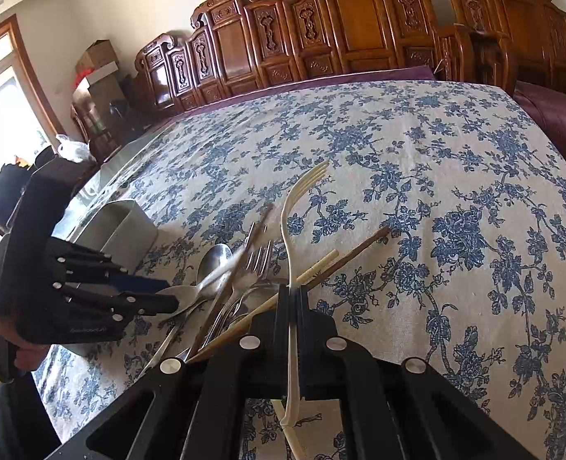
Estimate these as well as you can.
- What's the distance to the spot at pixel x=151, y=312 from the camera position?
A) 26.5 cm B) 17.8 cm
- B
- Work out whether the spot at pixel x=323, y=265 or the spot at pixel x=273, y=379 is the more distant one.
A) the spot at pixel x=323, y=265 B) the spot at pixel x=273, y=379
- A
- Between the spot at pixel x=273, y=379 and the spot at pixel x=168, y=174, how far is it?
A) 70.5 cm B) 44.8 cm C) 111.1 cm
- B
